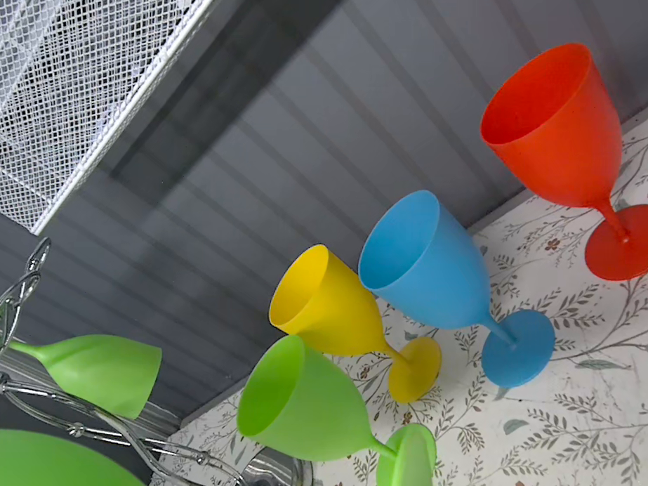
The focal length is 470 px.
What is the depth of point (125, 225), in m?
0.634
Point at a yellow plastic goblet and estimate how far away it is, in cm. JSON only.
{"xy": [324, 307], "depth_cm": 40.9}
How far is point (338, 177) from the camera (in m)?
0.579
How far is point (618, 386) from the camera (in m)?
0.353
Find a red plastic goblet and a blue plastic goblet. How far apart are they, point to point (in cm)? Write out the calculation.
Red plastic goblet: at (573, 175), depth ≈ 32.5 cm
Blue plastic goblet: at (422, 266), depth ≈ 32.1 cm
Offset across the image ≈ 12.0 cm
Depth offset = 32.5 − 32.1 = 0.4 cm
Straight-line distance = √(offset across the image² + depth offset²) = √(12.0² + 0.4²) = 12.0 cm
